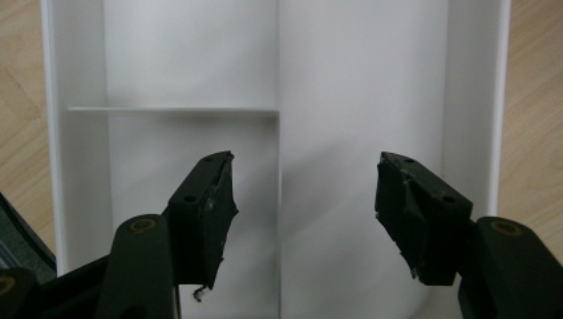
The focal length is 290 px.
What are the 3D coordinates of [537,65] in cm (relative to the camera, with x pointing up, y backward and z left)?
(4.4, -13.4, -12.0)

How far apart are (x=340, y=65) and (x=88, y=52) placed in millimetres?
110

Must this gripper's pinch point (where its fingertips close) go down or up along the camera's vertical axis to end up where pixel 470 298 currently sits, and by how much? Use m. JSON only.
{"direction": "down", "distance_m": 0.024}

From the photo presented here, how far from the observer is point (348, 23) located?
0.430 feet

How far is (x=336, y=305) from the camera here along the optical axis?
0.470 feet

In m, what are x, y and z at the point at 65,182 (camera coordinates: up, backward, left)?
(-0.009, -0.111, 0.084)

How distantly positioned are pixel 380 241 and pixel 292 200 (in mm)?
48

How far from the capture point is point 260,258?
14.0cm

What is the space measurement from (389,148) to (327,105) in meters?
0.036

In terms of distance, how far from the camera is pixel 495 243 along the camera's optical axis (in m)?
0.061

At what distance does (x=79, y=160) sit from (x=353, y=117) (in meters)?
0.120

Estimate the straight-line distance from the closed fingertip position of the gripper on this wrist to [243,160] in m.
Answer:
0.036

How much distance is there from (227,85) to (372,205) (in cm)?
8.9

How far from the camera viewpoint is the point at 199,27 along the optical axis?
0.128 meters

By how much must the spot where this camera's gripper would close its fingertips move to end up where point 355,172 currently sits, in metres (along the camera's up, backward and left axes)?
(0.002, -0.024, -0.026)

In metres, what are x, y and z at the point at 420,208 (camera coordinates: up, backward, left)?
(-0.013, -0.076, -0.037)

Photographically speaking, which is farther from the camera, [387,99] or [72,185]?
[387,99]

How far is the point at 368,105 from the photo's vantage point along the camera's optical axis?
13.5cm

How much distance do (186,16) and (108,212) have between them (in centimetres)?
9.6

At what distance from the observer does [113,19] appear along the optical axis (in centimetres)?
12.7

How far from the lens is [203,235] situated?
0.071 metres

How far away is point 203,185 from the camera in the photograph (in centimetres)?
7.8

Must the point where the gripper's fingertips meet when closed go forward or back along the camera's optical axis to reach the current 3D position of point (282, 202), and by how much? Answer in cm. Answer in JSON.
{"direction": "forward", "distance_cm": 2.4}
